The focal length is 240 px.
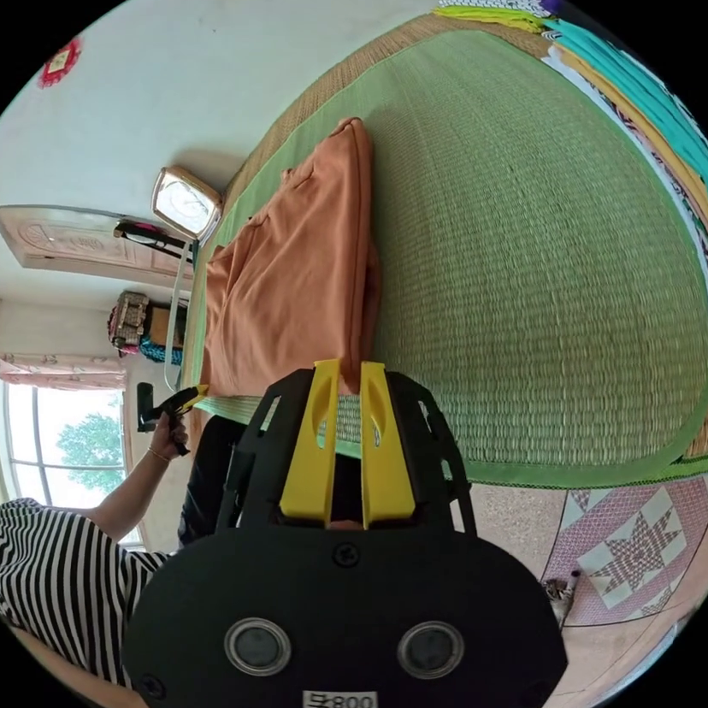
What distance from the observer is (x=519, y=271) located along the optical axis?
144 millimetres

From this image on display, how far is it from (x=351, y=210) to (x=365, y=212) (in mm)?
15

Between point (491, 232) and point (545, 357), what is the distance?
0.345 feet

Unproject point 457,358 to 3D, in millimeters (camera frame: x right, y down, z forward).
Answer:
(76, 3, 167)

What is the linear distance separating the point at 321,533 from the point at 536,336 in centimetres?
16.4

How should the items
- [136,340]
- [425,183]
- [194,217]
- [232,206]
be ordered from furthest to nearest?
[136,340]
[194,217]
[232,206]
[425,183]

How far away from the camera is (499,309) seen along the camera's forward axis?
0.151 m

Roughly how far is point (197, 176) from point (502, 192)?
1276 mm

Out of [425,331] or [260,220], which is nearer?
[425,331]

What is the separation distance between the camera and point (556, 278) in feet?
0.411

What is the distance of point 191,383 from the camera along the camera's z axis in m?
0.851

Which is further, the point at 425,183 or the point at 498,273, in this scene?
the point at 425,183

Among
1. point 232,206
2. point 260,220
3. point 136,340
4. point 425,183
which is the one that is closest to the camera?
point 425,183

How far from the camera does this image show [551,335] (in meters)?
0.126

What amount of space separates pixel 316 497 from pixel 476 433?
0.130 metres

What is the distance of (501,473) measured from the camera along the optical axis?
0.131 m

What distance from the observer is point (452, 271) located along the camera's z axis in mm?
180

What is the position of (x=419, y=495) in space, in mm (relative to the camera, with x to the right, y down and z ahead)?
(19, 41, 61)

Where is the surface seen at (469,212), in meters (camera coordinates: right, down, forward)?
(0.099, -0.122, 0.173)

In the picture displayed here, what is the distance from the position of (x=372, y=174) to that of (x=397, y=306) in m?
0.194

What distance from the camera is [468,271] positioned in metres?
0.171

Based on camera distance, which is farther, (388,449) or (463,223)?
(463,223)

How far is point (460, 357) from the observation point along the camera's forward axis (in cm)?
16.6
